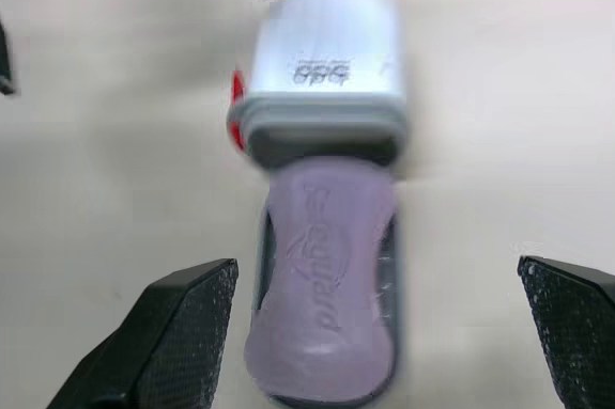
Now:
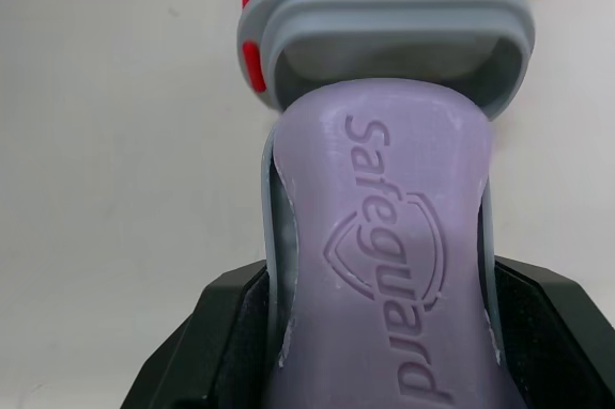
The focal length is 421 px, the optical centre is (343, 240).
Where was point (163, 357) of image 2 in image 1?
on the gripper
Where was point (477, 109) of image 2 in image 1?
moved
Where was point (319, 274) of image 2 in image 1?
moved
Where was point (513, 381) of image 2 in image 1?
on the gripper
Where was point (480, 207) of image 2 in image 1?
moved
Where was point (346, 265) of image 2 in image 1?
moved
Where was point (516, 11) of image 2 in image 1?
moved
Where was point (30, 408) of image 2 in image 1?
out of view
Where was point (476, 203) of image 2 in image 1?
moved
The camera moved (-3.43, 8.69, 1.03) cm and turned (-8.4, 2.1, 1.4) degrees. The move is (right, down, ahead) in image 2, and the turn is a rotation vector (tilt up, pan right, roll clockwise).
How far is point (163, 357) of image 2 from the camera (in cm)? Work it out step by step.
In image 1: it moves with the camera, so can't triangulate
Estimated depth ≈ 6.3 cm
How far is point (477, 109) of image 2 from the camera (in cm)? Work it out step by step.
In image 1: it moved, so can't triangulate
Estimated depth ≈ 8.5 cm
